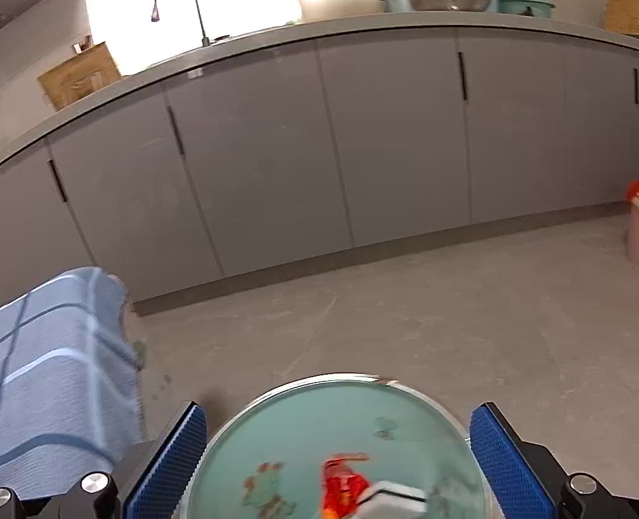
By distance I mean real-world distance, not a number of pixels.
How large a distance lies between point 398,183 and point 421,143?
0.456 ft

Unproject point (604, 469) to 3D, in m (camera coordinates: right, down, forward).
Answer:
(0.518, 0.361, 0.456)

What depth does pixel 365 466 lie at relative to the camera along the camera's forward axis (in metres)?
0.342

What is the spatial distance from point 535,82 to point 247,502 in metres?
1.287

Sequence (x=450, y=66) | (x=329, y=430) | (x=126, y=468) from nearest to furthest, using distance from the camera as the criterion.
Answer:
(x=126, y=468), (x=329, y=430), (x=450, y=66)

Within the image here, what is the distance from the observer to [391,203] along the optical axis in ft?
3.712

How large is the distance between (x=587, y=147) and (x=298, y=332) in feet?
3.910

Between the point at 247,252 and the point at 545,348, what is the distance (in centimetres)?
88.2

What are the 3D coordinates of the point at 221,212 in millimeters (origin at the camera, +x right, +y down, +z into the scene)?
(-288, -143, 1089)

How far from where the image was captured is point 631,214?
0.899 meters

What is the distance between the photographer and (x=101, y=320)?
1.200ft

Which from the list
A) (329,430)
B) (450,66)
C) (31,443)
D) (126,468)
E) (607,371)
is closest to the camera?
(126,468)

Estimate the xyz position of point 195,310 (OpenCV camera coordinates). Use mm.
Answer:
(-416, 163, 1215)

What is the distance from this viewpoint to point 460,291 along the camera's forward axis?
3.330 ft

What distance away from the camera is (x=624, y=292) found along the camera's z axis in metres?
0.839

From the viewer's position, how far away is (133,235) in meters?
1.085

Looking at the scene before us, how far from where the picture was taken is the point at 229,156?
101.7cm

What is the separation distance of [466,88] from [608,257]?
2.370 ft

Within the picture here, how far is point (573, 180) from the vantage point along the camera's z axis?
1129 mm

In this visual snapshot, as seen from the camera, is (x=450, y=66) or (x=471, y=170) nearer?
(x=450, y=66)

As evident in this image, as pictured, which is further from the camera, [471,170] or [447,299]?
[471,170]

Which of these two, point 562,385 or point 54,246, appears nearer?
point 562,385

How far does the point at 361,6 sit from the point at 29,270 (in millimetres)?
1379
